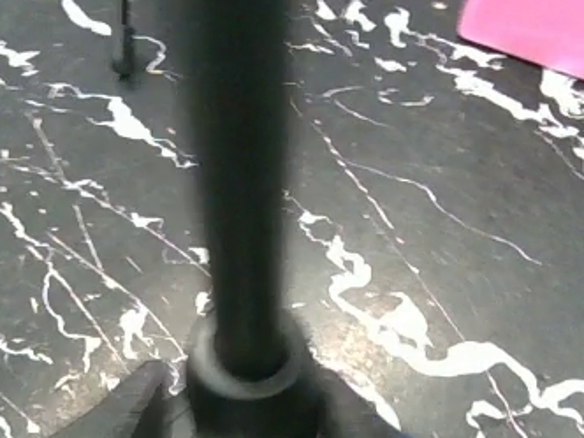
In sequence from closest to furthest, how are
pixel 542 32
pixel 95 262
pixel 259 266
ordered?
pixel 259 266 < pixel 95 262 < pixel 542 32

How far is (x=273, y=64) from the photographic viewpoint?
0.214ft

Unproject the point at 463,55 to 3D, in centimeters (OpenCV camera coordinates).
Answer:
(7.9, -7.4, 33.4)

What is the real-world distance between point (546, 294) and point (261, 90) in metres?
0.24

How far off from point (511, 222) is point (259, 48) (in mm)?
246

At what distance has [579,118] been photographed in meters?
0.32

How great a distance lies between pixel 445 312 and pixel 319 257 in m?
0.06

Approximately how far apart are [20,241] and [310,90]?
0.483 feet

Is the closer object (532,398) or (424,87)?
(532,398)

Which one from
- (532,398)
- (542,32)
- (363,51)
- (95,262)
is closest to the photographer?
(532,398)

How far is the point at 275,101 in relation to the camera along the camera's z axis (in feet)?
0.23

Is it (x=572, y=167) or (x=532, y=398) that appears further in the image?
(x=572, y=167)

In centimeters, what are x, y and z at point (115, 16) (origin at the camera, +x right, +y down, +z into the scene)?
(-8.9, -10.0, 35.2)

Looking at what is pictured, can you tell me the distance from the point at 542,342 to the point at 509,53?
13.9 cm

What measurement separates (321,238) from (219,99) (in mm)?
225

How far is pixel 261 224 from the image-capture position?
0.263ft

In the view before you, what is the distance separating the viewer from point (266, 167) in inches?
2.92

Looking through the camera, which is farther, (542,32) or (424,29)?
(424,29)

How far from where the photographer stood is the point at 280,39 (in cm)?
6.4

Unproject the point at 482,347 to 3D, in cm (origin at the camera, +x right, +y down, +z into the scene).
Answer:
(7.3, 5.0, 26.5)

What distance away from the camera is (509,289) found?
277mm

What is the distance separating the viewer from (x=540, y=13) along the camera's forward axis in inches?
12.25

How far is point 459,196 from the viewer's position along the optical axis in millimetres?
298
